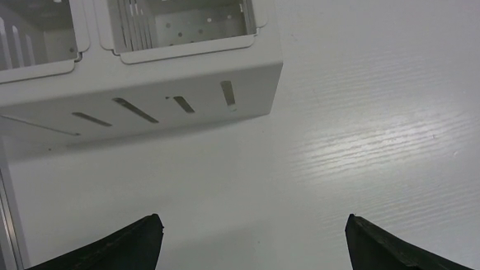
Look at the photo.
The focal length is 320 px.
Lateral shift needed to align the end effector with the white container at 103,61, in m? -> For the white container at 103,61: 0.08m left.
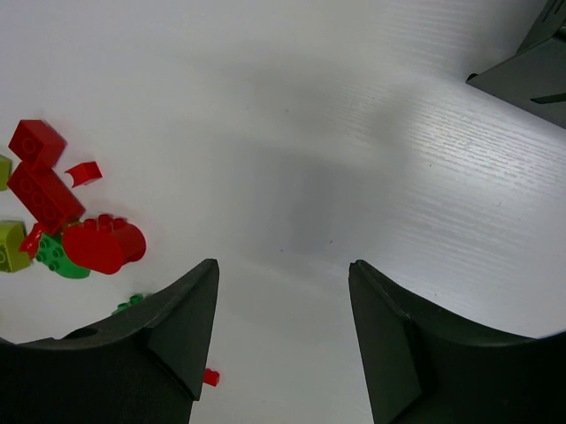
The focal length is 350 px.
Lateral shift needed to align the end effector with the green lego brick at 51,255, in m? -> For the green lego brick at 51,255: 0.22m left.
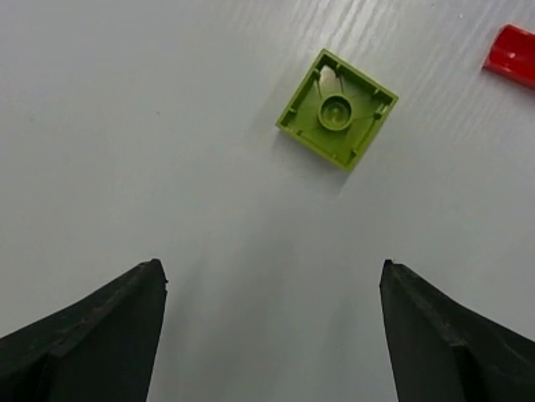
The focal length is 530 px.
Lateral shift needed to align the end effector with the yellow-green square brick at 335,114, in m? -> For the yellow-green square brick at 335,114: 0.02m right.
